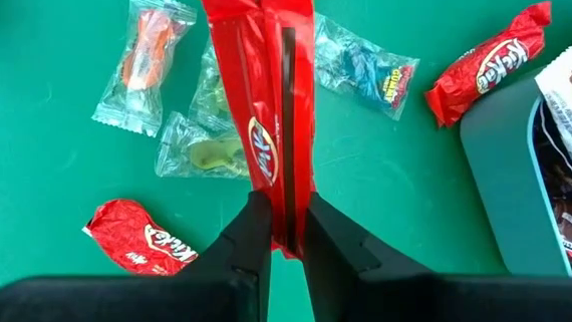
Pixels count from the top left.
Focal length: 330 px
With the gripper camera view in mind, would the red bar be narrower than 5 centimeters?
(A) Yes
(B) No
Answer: A
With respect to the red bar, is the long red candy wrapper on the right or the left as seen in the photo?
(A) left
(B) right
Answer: A
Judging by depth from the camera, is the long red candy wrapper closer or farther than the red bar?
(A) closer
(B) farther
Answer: A
